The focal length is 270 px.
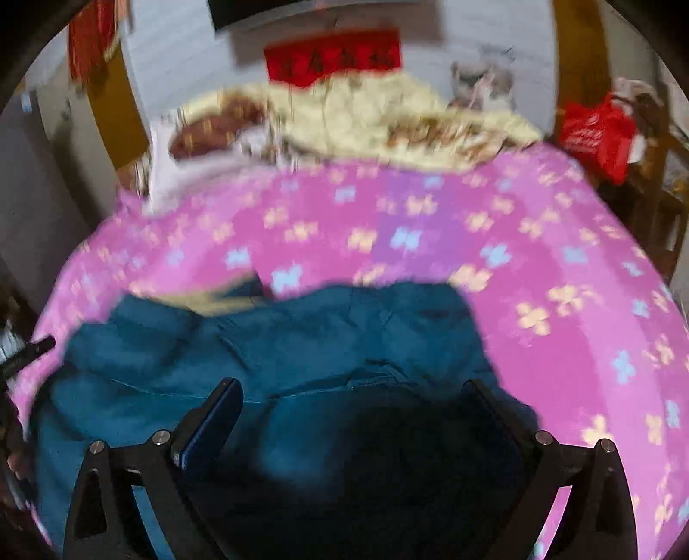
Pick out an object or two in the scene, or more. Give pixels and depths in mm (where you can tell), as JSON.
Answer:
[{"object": "red banner", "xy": [332, 56]}, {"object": "red bag", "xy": [599, 134]}, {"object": "pillow", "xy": [207, 142], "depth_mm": 516}, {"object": "cream quilt", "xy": [388, 112], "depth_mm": 628}]

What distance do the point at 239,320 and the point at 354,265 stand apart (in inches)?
6.40

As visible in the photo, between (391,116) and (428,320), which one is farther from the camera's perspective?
(391,116)

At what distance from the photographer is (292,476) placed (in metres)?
0.106

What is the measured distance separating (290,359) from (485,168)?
545mm

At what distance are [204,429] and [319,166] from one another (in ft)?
1.902

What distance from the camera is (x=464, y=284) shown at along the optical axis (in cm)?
26.1

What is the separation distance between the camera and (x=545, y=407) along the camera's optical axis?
162mm

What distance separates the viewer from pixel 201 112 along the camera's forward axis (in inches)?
19.94

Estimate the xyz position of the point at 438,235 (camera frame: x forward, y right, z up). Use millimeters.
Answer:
(317, 117, 90)

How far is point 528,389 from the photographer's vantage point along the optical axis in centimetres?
17.6

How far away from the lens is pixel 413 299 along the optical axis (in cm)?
16.9

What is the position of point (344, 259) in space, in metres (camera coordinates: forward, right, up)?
(0.311, -0.003, 0.055)

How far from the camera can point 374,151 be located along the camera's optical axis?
0.558m

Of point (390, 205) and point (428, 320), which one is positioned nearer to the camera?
point (428, 320)

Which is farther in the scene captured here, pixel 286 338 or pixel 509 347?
pixel 509 347

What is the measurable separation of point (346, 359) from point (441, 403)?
0.059 metres

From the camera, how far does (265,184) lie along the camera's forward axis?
1.708ft
